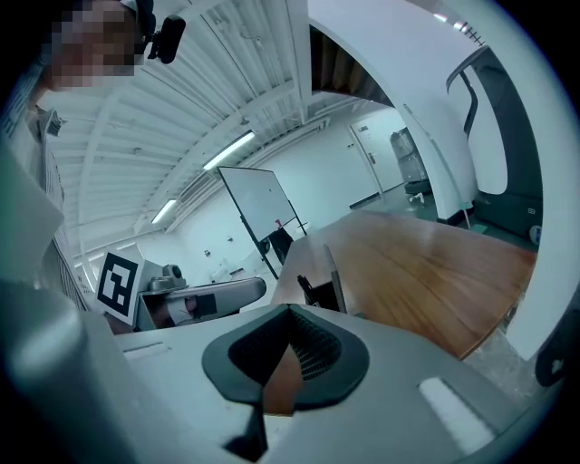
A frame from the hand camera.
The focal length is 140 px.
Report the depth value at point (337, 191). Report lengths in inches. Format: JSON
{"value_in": 129.2}
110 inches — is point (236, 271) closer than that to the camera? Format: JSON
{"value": false}
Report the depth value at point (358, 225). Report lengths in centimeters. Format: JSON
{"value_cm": 71.3}
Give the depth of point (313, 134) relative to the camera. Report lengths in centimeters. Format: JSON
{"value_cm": 301.8}
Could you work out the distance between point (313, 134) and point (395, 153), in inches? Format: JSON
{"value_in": 82.8}
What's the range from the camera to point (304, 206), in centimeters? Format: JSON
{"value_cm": 347.8}
